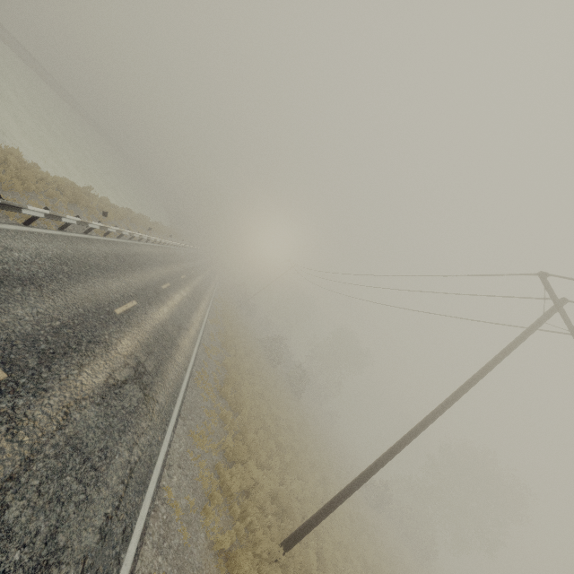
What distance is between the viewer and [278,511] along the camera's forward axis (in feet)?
35.9

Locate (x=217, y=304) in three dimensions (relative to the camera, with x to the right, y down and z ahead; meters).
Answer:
(-8.11, 2.04, 33.50)

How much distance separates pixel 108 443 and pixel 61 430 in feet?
3.42

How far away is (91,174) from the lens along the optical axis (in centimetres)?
2633

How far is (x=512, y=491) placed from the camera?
113 ft

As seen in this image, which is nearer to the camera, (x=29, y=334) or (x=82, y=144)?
(x=29, y=334)

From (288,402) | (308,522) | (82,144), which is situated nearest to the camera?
(308,522)

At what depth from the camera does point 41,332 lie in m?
6.35

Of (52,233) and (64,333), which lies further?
(52,233)

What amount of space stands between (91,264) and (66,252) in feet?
3.44

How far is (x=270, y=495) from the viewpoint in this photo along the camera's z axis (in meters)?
11.3

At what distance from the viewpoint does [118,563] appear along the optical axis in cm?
454

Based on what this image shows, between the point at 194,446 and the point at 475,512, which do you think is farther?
the point at 475,512

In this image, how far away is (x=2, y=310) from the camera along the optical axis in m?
5.84

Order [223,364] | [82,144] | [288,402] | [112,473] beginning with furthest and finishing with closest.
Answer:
[82,144]
[288,402]
[223,364]
[112,473]

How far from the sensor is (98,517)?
470 cm

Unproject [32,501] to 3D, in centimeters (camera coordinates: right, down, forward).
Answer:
(-357, 302, 404)

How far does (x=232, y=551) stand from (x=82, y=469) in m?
4.17

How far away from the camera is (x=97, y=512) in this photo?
475 cm

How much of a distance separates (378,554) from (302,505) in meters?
9.84
